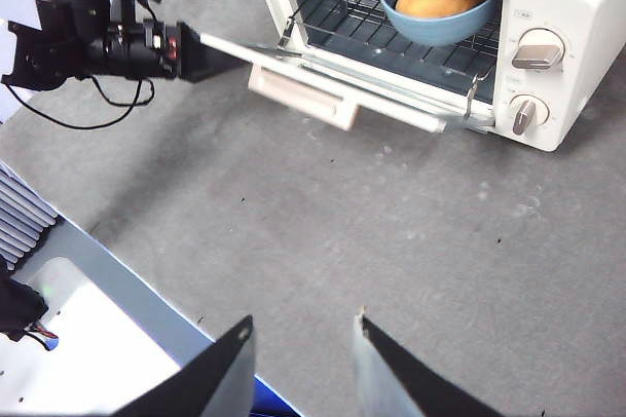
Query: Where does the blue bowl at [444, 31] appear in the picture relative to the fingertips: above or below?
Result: above
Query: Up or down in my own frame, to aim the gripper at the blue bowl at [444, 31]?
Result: up
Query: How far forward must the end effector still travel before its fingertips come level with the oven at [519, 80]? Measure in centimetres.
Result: 32.3 cm
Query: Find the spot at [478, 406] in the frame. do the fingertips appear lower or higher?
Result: higher
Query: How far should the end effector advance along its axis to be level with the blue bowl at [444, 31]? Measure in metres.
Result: 0.351 m
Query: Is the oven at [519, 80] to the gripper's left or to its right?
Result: right
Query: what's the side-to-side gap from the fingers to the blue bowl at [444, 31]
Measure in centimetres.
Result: 12.8 cm to the right
